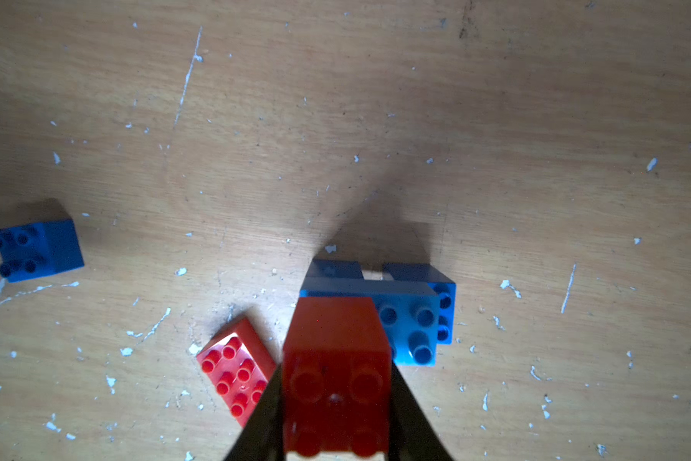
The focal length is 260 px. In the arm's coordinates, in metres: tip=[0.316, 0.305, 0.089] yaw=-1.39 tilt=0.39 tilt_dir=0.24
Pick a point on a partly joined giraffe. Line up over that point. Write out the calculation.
Partly joined giraffe: pixel (408, 320)
Spot straight below the gripper: (328, 376)
Error right in the image: about 0.035 m
Error up in the image: about 0.012 m
Image right, in the arm's axes = (cos(yaw), sin(yaw)) = (cos(-1.39), sin(-1.39)) = (0.180, -0.984)
Image up, in the arm's axes = (-sin(yaw), cos(yaw)) = (0.984, 0.180)
Move = error right * image right + error up * image up = 0.035 * (0.180, -0.984) + 0.012 * (0.984, 0.180) = (0.018, -0.032) m
New position = tip + move = (0.316, 0.305) + (0.018, -0.032) = (0.334, 0.273) m
Length of the move = sqrt(0.018^2 + (-0.032)^2) = 0.037 m
Lined up to begin with (within 0.02 m)? 0.037 >= 0.02, so no
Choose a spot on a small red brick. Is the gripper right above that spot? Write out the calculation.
Small red brick: pixel (335, 350)
Spot straight below the gripper: (328, 376)
Error right in the image: about 0.002 m
Error up in the image: about 0.022 m
Image right, in the arm's axes = (cos(yaw), sin(yaw)) = (cos(-1.39), sin(-1.39)) = (0.180, -0.984)
Image up, in the arm's axes = (-sin(yaw), cos(yaw)) = (0.984, 0.180)
Move = error right * image right + error up * image up = 0.002 * (0.180, -0.984) + 0.022 * (0.984, 0.180) = (0.022, 0.002) m
New position = tip + move = (0.316, 0.305) + (0.022, 0.002) = (0.338, 0.307) m
Length of the move = sqrt(0.022^2 + 0.002^2) = 0.022 m
Lined up (within 0.02 m)? 0.022 >= 0.02, so no
